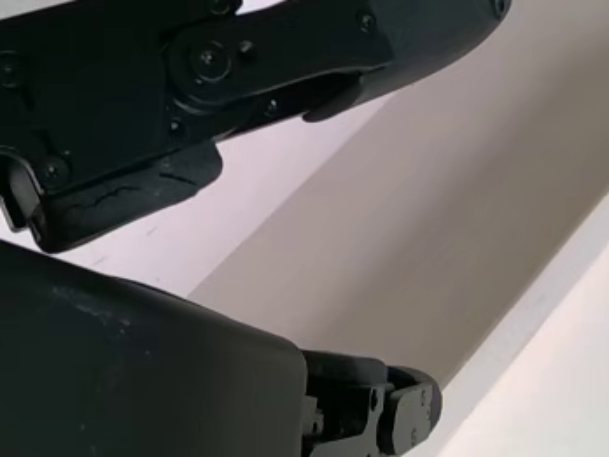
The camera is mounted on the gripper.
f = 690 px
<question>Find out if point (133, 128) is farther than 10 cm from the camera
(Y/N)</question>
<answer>N</answer>
